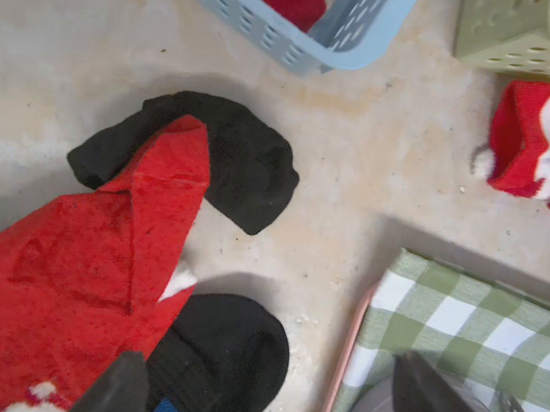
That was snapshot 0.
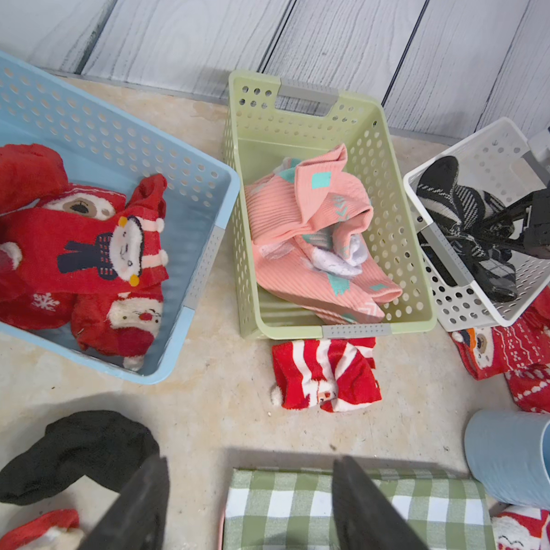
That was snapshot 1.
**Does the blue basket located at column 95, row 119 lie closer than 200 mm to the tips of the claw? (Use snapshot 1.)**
nope

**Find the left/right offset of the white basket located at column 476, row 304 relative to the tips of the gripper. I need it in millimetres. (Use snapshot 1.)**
For the white basket located at column 476, row 304: 283 mm right.

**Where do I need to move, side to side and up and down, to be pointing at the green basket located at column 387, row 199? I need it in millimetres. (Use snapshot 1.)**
Needs 183 mm right and 9 mm up to point at the green basket located at column 387, row 199.

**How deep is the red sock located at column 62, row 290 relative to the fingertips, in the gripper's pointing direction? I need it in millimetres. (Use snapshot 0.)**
71 mm along the approach axis.

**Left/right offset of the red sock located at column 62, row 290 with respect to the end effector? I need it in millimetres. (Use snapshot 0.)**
For the red sock located at column 62, row 290: 97 mm left.

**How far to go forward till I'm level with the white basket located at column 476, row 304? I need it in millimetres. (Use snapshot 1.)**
About 262 mm.

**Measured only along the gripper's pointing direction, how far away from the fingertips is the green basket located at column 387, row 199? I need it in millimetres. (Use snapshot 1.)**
About 334 mm, forward only.

